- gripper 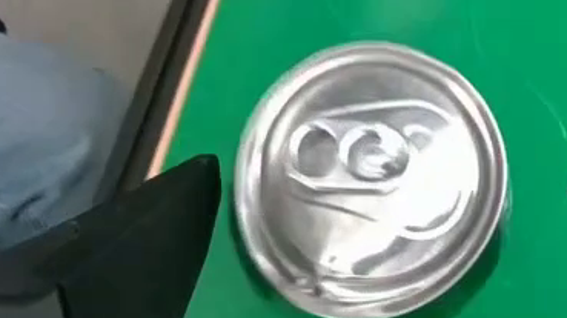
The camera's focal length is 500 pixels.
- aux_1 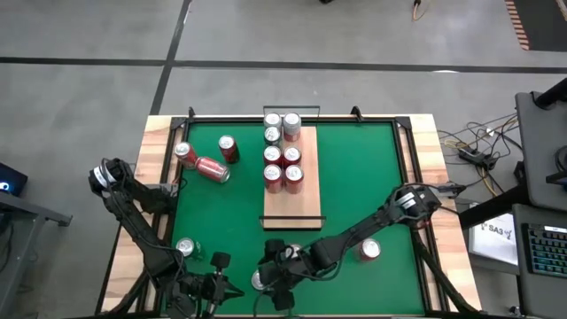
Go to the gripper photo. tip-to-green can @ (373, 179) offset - left: 1 centimeter, up: 1 centimeter and back: 1 centimeter
